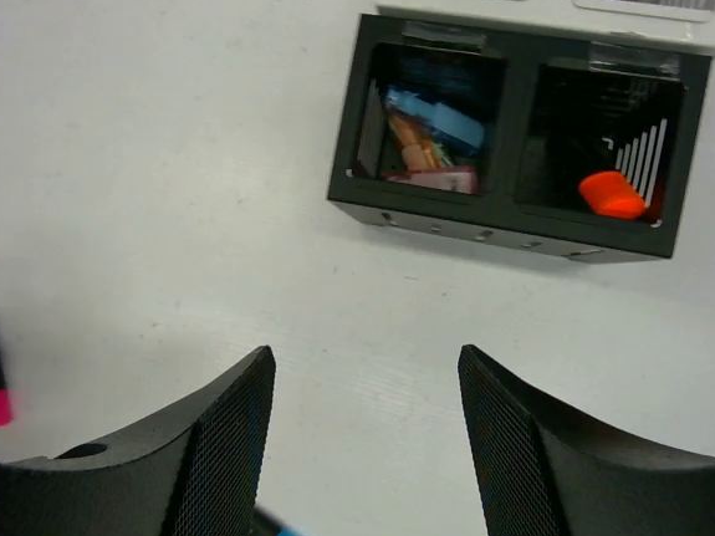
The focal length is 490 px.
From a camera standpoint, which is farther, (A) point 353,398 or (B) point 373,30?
(A) point 353,398

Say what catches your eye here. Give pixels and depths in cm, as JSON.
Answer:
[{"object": "orange highlighter", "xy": [611, 195], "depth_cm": 27.2}]

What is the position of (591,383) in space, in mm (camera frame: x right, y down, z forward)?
(185, 91, 376)

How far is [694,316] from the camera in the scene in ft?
1.196

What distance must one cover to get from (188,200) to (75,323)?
0.510ft

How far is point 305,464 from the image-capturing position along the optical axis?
41.2cm

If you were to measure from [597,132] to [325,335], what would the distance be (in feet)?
0.848

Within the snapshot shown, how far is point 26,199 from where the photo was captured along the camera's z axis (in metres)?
0.455

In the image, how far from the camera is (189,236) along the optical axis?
429 millimetres

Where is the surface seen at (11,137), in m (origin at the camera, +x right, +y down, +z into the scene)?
(-0.317, -0.120, 0.457)

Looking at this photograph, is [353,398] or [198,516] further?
[353,398]

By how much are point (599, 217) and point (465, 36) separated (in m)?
0.121

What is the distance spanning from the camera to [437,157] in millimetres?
347

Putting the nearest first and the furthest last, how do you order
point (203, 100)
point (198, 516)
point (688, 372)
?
point (198, 516) < point (688, 372) < point (203, 100)

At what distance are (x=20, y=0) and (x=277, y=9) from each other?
0.243 metres

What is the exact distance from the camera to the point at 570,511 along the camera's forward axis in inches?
2.50

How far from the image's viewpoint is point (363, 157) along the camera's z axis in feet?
0.999

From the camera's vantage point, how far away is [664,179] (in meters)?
0.253
